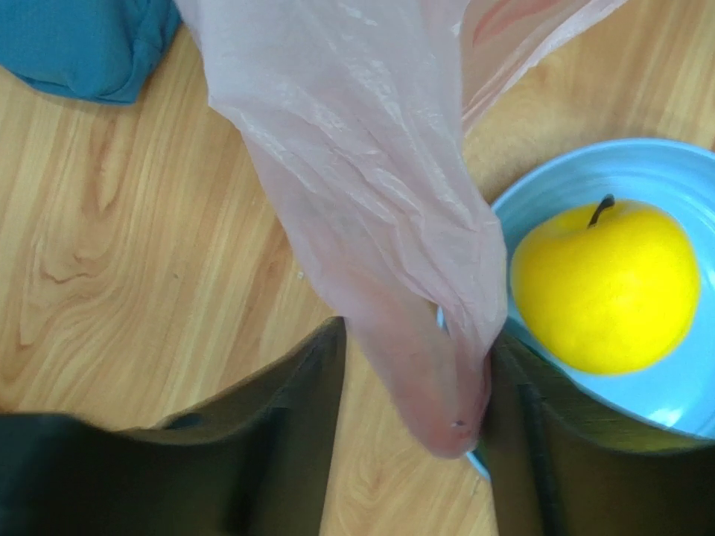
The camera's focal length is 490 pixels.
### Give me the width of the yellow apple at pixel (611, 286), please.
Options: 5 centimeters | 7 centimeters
7 centimeters

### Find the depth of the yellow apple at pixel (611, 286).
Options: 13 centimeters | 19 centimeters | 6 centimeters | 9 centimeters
19 centimeters

